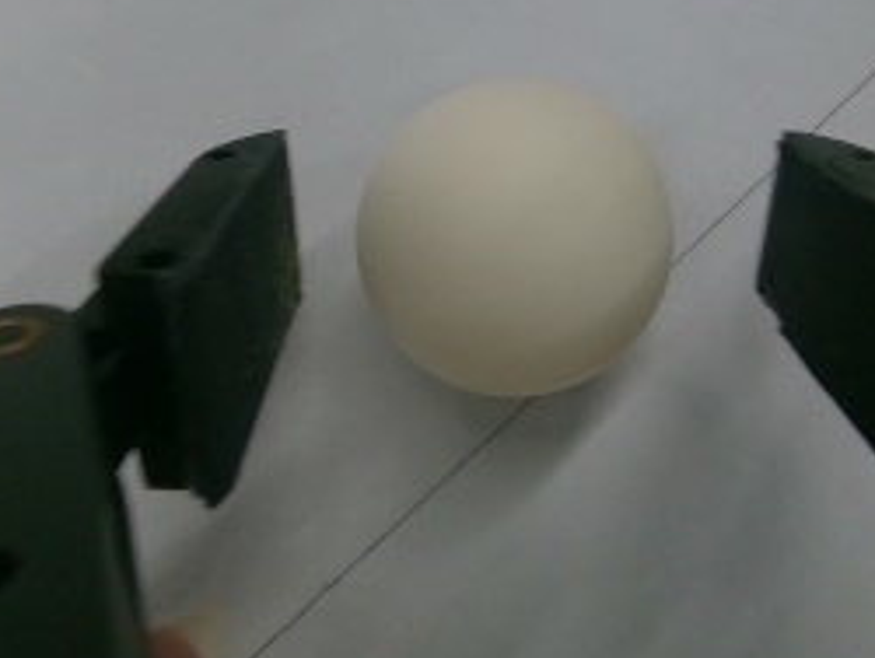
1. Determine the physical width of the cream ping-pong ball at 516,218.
37 millimetres.
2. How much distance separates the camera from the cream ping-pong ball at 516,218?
83 millimetres.
